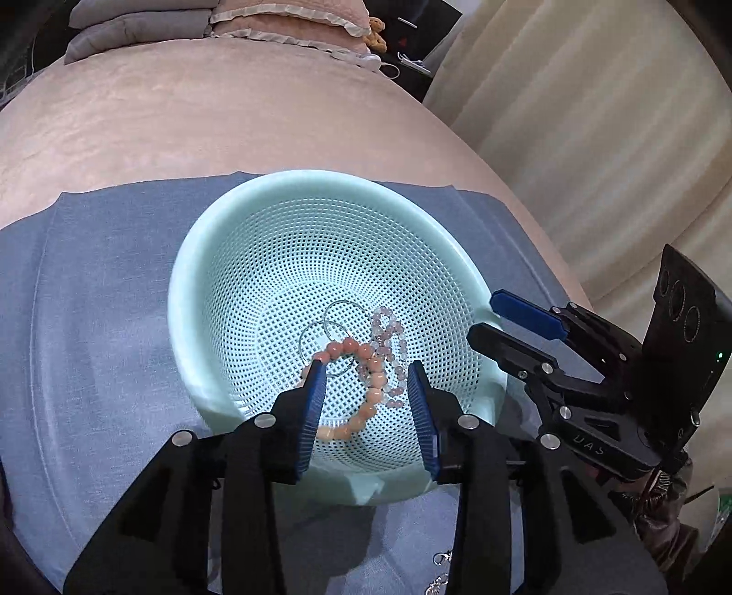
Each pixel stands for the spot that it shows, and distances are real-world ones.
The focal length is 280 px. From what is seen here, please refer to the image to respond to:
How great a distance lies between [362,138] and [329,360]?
371 mm

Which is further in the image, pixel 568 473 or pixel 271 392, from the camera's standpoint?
pixel 271 392

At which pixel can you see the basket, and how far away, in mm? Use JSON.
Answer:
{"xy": [219, 256], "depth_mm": 138}

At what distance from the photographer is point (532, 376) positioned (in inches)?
4.62

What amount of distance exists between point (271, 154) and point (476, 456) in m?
0.35

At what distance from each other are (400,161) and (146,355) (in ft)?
1.40

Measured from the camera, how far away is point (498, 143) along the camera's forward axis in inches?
40.18

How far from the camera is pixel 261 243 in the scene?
0.18 metres

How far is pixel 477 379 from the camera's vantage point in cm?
17.1

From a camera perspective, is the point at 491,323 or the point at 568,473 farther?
the point at 491,323

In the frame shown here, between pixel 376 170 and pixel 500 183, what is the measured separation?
1.562ft

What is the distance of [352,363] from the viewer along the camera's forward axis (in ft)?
0.66

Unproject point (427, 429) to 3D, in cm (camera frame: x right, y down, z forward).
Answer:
(2.0, 4.1, 8.0)

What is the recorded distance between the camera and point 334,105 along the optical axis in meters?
0.45

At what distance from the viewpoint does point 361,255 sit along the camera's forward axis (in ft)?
0.78

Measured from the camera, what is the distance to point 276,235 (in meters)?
0.19

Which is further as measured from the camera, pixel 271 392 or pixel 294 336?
pixel 294 336

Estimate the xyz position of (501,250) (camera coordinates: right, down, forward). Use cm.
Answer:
(21.4, -7.3, 40.0)
